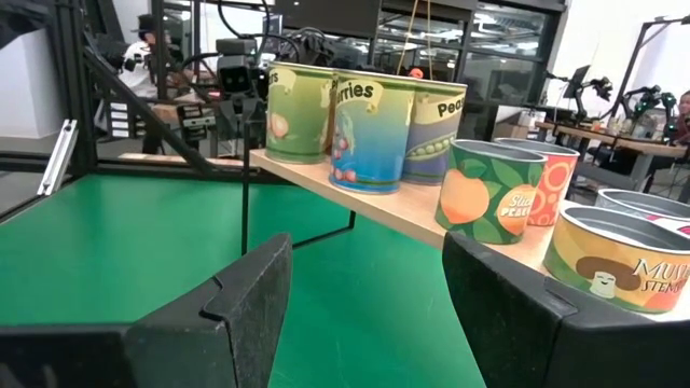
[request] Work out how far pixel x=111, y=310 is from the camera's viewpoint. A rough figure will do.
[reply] Its depth is about 34 cm.
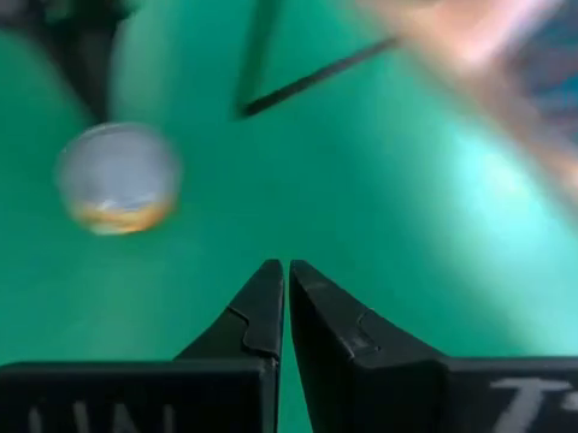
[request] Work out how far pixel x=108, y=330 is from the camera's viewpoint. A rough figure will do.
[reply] Its depth is about 22 cm.
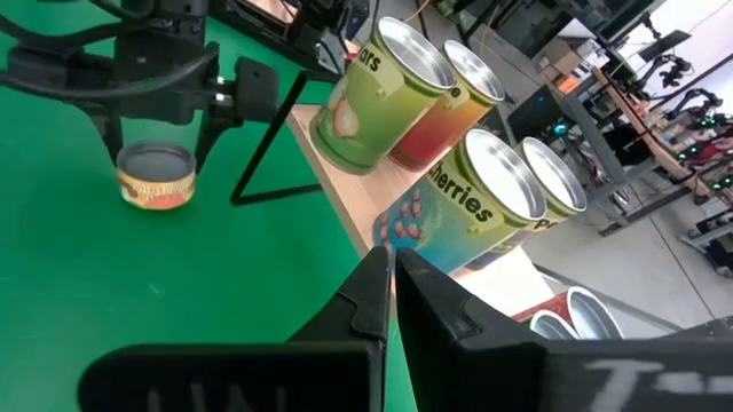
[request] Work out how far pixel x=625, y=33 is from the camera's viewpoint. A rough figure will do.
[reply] Its depth is about 419 cm.
